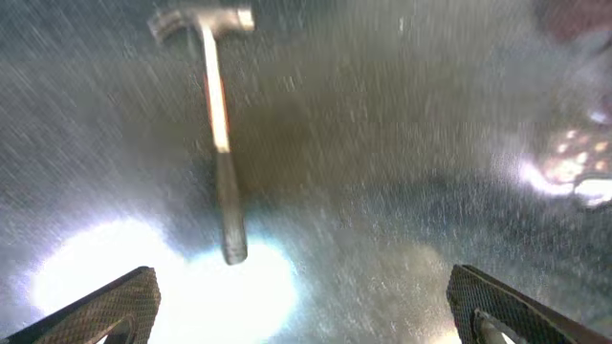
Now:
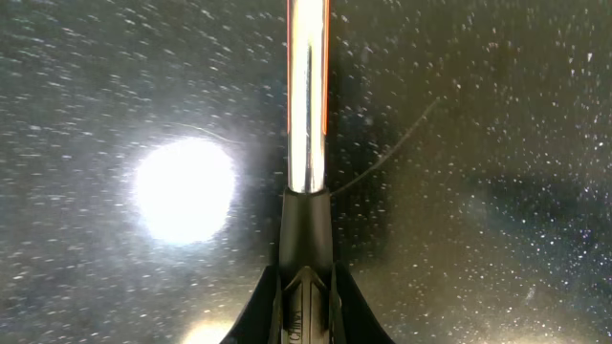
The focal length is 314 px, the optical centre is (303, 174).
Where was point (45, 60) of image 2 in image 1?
[71, 125]
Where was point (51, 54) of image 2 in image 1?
[74, 122]
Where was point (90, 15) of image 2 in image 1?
[92, 103]
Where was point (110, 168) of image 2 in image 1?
[108, 167]
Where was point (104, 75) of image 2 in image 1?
[101, 126]
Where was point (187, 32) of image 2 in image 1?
[137, 103]
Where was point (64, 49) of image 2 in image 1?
[81, 119]
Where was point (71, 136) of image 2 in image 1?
[86, 156]
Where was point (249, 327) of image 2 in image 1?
on the gripper
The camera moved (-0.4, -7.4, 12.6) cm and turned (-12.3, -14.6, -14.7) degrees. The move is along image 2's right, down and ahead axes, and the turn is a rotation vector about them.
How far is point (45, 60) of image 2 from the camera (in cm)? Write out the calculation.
In image 1: (71, 125)
Lens distortion: small
With the camera's turn undone = (71, 125) rotated by (12.3, 14.6, 14.7) degrees = (191, 19)
Parallax in x = 191 − 45 = 146 px
Pixels from centre = 191 − 303 = -112 px
Depth = (focal length × move right − pixels from centre × move ahead) / parallax = (314 × (-0.4) − (-112) × 12.6) / 146 = (-125.6 − (-1411.2)) / 146 = 1285.6 / 146 = 8.8 cm
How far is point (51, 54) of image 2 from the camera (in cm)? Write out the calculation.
In image 1: (74, 122)
Lens distortion: small
With the camera's turn undone = (74, 122) rotated by (12.3, 14.6, 14.7) degrees = (194, 17)
Parallax in x = 194 − 51 = 143 px
Pixels from centre = 194 − 303 = -109 px
Depth = (focal length × move right − pixels from centre × move ahead) / parallax = (314 × (-0.4) − (-109) × 12.6) / 143 = (-125.6 − (-1373.4)) / 143 = 1247.8 / 143 = 8.7 cm
